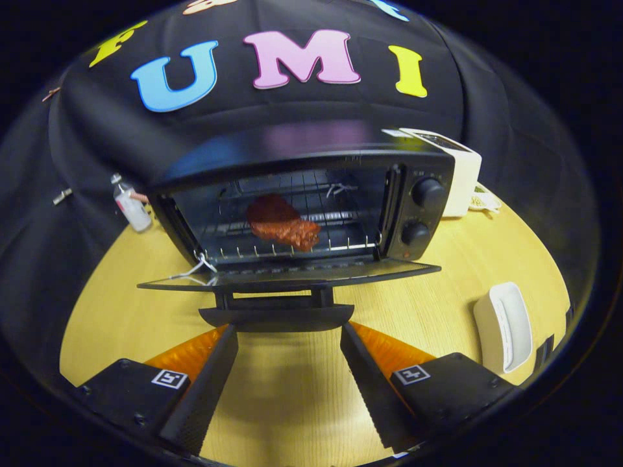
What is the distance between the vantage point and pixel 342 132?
241 mm

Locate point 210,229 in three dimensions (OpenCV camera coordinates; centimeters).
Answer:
(-14.5, -0.8, 28.4)

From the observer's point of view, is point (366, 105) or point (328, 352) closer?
point (328, 352)

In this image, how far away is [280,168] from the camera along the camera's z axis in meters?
0.170

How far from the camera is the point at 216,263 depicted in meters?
0.270

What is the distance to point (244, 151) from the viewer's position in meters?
0.201

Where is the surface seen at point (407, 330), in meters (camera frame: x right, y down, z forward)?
(0.122, 0.133, 0.216)

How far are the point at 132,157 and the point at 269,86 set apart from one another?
54.8 centimetres

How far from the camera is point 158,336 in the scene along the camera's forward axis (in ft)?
0.696

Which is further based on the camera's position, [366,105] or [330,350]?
[366,105]

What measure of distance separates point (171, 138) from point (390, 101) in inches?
30.58

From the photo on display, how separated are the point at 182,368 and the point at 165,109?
0.774 metres

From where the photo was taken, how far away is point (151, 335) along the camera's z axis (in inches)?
8.32

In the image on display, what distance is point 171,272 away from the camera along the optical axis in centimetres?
31.2

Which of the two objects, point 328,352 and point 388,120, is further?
point 388,120

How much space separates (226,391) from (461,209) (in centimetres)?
52.5

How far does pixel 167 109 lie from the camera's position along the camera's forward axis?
452 mm
